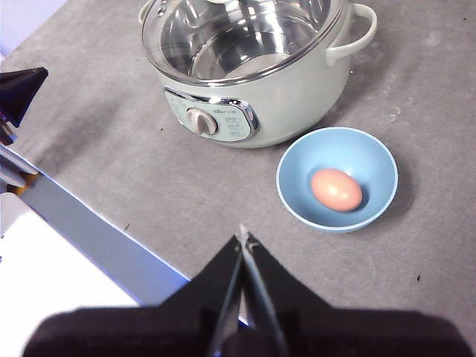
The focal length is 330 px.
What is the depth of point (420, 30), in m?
0.477
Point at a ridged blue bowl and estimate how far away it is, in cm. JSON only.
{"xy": [332, 152], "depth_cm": 39.0}
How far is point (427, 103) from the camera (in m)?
0.420
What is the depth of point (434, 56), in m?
0.450
